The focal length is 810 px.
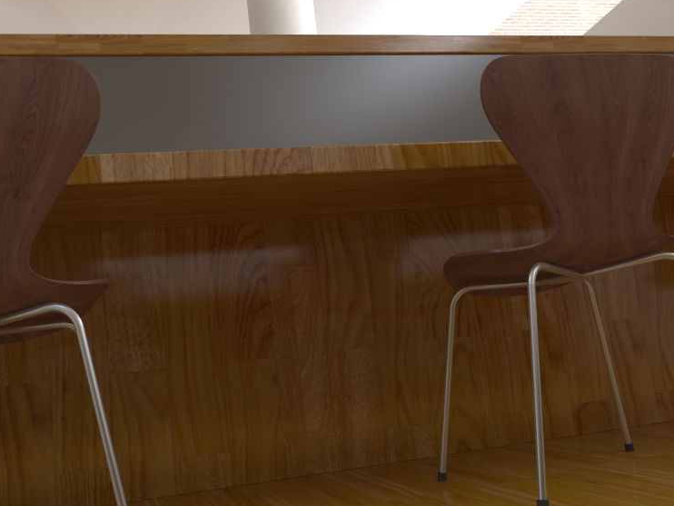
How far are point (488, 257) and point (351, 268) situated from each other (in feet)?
1.84

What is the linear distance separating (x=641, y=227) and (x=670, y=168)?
45 cm

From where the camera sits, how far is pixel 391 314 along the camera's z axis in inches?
73.2

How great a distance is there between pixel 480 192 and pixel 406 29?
5886mm

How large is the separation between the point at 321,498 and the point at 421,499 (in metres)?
0.20

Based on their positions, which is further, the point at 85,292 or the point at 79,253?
the point at 79,253

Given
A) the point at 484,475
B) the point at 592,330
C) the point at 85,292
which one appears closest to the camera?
the point at 85,292

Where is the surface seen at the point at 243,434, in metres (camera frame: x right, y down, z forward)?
(-0.20, 0.39, 1.72)

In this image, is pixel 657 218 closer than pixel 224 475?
No

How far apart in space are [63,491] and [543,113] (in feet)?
3.82

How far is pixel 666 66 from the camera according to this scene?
1.36 metres

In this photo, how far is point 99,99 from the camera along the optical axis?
1.09 metres

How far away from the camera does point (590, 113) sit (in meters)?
1.30

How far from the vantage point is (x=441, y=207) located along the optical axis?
6.16 ft

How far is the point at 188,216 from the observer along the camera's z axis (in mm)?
1635

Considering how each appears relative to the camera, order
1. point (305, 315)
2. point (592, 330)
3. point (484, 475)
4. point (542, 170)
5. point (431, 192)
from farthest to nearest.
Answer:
point (592, 330)
point (305, 315)
point (431, 192)
point (484, 475)
point (542, 170)

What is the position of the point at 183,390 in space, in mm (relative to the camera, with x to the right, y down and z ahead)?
(-323, 289, 1703)

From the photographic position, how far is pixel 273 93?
191 centimetres

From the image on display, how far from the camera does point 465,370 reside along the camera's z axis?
1890 mm

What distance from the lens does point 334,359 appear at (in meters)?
1.80

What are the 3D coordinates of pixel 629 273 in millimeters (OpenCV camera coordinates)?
(736, 52, 2053)

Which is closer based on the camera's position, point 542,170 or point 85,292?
point 85,292

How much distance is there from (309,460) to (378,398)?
0.21 metres
